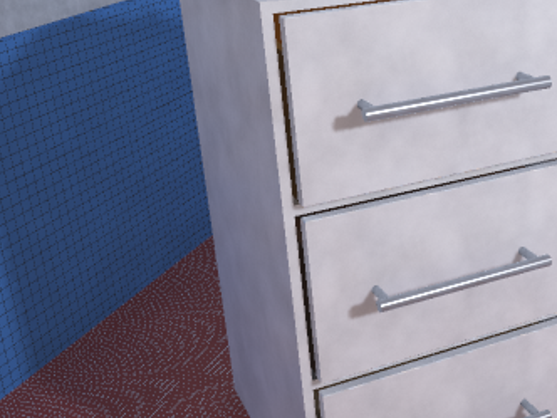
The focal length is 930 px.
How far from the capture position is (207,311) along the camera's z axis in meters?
1.361

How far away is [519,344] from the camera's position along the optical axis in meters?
0.881

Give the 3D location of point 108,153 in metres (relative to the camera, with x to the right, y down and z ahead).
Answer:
(-0.231, -0.077, 1.353)

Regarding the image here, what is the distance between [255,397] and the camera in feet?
3.434

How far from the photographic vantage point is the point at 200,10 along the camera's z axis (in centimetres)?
90.7

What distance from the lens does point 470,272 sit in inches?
32.87

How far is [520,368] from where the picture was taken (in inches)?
35.09

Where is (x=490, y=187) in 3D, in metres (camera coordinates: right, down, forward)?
(0.188, -0.019, 0.811)

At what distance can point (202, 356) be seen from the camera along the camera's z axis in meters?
1.247

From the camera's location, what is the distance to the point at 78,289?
1.322m

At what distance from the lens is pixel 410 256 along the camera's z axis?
0.809 metres
